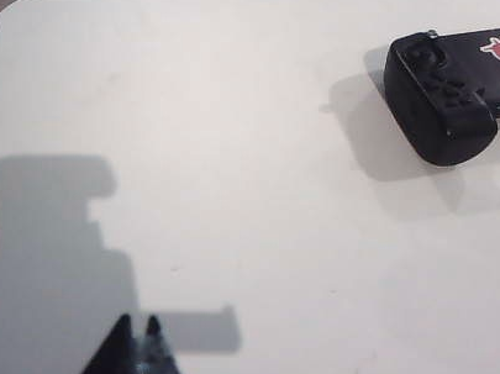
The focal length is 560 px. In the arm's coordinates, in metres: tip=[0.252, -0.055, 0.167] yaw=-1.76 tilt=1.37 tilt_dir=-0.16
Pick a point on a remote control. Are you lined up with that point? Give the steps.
Remote control: pixel (446, 105)
Where the gripper would land if lowered vertically: below the picture
Offset right in the picture: about 0.159 m
Offset up in the picture: about 0.237 m
Picture right, in the arm's axes = (cos(yaw), sin(yaw)) = (cos(-1.76), sin(-1.76)) = (-0.188, -0.982)
Picture up, in the arm's axes = (-sin(yaw), cos(yaw)) = (0.982, -0.188)
Move = offset right * picture right + offset up * picture up = 0.159 * (-0.188, -0.982) + 0.237 * (0.982, -0.188) = (0.203, -0.201) m
Goal = tip + move = (0.252, -0.055) + (0.203, -0.201) = (0.455, -0.256) m
Distance to move = sqrt(0.203^2 + (-0.201)^2) = 0.286 m
Lined up (within 0.02 m)? 0.286 >= 0.02, so no
